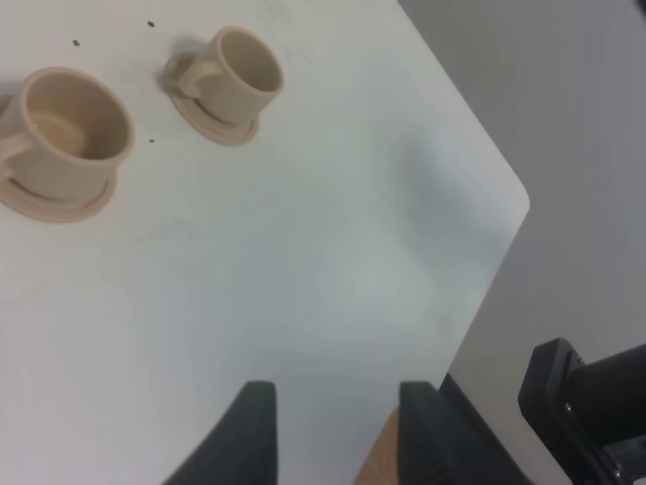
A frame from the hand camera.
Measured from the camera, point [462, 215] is 23 inches away.
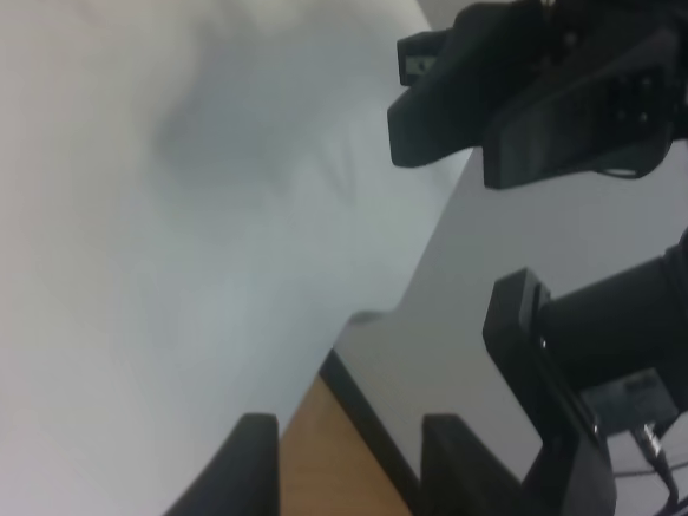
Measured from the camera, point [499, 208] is 50 inches away.
